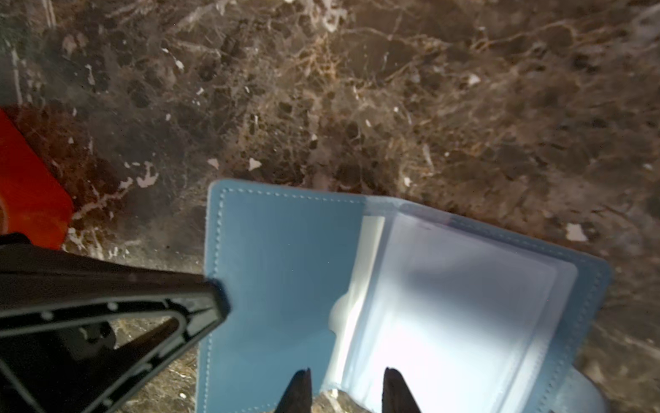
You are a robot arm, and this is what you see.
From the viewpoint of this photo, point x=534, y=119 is 10.6 centimeters away.
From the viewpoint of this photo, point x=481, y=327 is 11.9 centimeters away.
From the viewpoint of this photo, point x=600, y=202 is 10.0 centimeters away.
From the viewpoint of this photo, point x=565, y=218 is 10.5 centimeters away.
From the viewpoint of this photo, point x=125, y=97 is 19.2 centimeters away.
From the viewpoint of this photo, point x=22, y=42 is 22.6 centimeters away.
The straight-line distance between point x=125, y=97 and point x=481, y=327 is 23.8 centimeters.
